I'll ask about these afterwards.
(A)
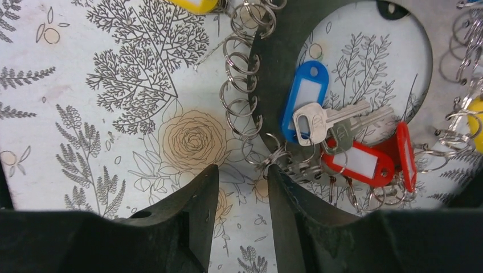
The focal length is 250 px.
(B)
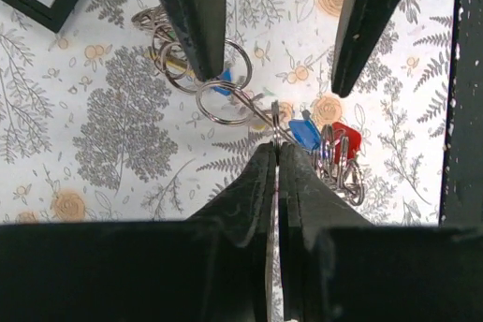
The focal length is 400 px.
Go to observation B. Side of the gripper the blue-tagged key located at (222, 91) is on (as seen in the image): left
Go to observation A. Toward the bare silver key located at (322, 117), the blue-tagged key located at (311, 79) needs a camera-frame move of 0.008 meters right, 0.021 meters down and 0.006 meters forward.
